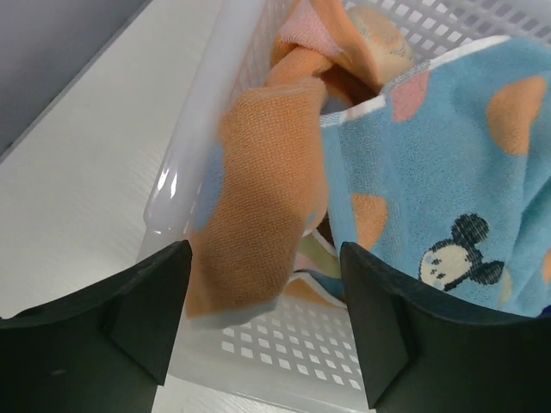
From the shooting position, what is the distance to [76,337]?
0.061 m

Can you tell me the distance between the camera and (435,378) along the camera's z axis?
0.060 metres

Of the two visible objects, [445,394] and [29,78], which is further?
[29,78]

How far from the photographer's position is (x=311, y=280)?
0.768 feet

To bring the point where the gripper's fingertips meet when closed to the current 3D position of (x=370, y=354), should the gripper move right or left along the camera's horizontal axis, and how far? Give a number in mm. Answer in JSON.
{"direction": "right", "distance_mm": 32}

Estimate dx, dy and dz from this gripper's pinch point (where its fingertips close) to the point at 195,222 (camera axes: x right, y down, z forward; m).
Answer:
(-0.031, -0.011, 0.000)

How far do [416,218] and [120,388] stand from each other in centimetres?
18.4

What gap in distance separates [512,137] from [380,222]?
0.319ft

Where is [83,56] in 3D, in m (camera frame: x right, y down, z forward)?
(-0.147, -0.118, 0.253)

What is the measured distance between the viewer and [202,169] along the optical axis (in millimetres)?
156

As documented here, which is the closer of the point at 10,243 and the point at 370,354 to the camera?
the point at 370,354

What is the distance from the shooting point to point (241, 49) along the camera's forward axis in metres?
0.163

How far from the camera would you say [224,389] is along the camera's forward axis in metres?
0.155

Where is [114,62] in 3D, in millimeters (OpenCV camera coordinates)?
(-121, -110, 246)

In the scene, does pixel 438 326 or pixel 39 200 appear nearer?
pixel 438 326

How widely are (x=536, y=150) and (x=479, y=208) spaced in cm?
4.8

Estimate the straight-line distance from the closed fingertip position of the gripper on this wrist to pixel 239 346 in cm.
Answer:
5.9

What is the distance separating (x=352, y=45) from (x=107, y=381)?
179 mm

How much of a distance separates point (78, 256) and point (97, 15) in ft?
0.584

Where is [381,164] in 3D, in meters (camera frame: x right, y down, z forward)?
(0.057, -0.026, 0.186)

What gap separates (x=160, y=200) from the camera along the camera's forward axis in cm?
15.0

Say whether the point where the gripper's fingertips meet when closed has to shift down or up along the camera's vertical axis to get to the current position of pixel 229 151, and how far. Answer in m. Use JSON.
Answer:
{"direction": "up", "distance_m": 0.041}

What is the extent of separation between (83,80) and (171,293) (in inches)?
8.09

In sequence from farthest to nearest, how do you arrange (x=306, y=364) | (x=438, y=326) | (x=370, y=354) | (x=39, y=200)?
(x=39, y=200) > (x=306, y=364) > (x=370, y=354) > (x=438, y=326)

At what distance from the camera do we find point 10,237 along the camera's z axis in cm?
23.0

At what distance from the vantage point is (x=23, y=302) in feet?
0.757

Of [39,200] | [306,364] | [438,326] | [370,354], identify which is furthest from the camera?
[39,200]
